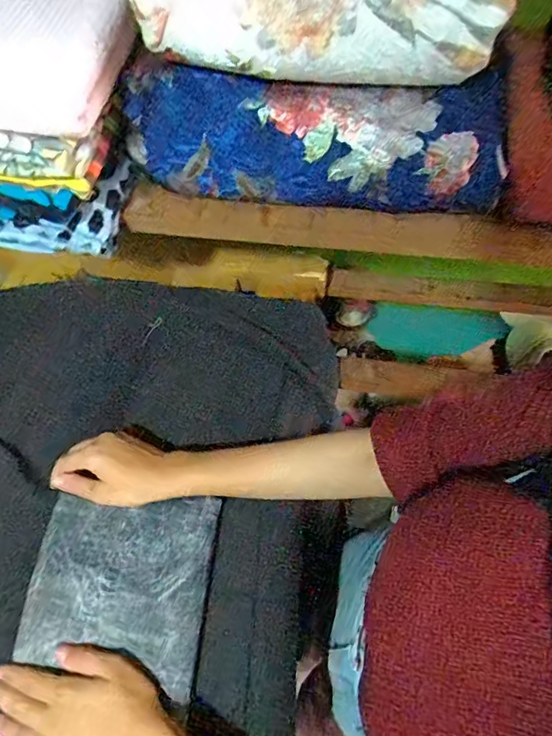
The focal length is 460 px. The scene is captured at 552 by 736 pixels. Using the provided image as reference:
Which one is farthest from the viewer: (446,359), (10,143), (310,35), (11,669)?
(446,359)

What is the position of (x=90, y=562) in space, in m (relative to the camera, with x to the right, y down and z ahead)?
(-0.174, 0.181, 0.431)

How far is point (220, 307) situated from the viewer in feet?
1.909

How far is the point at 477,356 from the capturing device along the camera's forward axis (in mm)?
855

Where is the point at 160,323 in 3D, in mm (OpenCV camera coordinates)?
(-148, -57, 590)

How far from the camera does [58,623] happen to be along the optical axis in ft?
1.335

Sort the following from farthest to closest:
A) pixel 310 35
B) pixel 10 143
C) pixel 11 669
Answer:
pixel 11 669
pixel 10 143
pixel 310 35

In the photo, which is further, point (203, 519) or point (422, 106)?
point (203, 519)

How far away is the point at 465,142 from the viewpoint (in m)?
0.327

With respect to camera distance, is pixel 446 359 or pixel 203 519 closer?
pixel 203 519

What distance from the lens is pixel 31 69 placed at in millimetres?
327

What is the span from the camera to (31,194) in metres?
0.341

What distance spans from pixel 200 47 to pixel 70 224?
0.538 ft

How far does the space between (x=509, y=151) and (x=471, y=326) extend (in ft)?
1.664

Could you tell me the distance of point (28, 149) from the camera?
32.3cm

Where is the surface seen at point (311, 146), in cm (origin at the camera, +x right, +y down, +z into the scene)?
(2.6, -16.2, 33.7)

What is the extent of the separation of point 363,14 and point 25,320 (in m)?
0.522

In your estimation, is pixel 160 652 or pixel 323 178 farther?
pixel 160 652

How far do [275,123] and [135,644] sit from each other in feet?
1.439

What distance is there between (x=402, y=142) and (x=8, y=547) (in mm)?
533

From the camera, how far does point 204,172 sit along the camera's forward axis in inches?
14.44

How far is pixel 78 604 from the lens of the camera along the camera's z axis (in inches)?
16.28

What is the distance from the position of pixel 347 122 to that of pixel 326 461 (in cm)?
28.3
